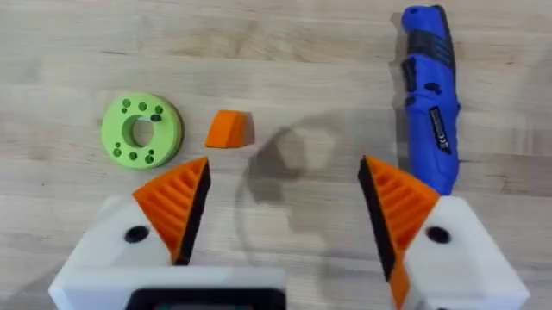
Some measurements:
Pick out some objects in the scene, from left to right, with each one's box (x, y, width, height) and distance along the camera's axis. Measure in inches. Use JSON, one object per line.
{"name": "green plastic ring", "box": [101, 93, 81, 77], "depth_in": 14.2}
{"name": "orange plastic block", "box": [205, 110, 43, 38], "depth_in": 11.8}
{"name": "blue cordless screwdriver", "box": [401, 5, 59, 190], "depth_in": 12.6}

